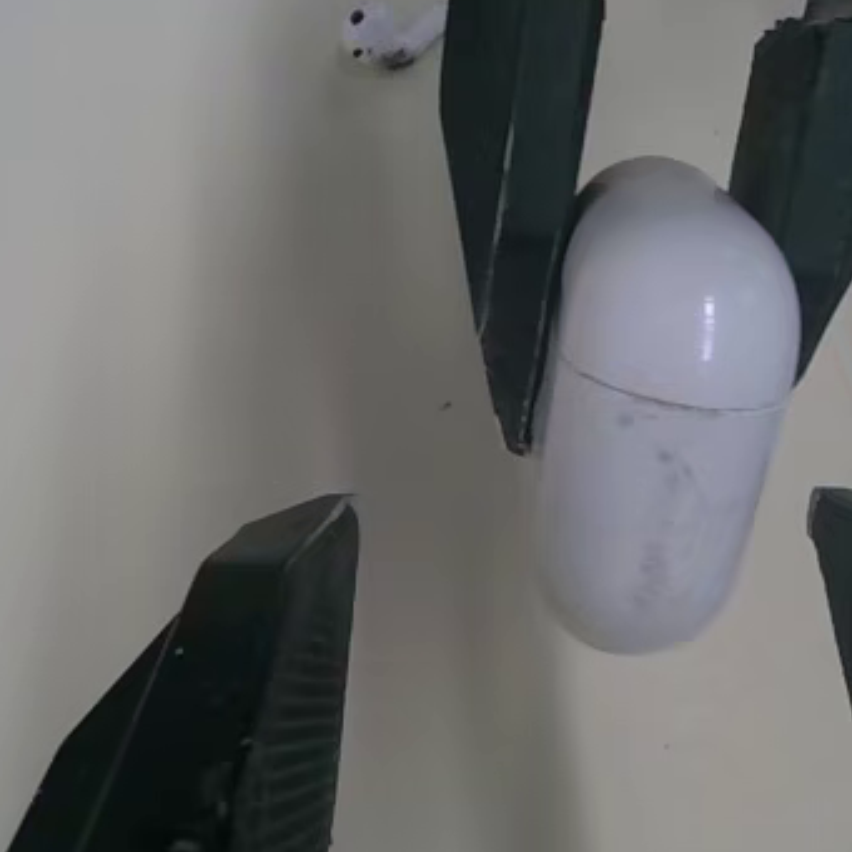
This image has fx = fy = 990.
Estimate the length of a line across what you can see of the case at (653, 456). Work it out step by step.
Physical span ≈ 4.8 cm
Endpoints: (618, 651), (705, 176)
Apparent span = sqrt((705 - 618)^2 + (651 - 176)^2) = 483 px
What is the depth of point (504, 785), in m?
0.172
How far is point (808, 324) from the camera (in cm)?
9.7
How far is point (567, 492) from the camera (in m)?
0.091
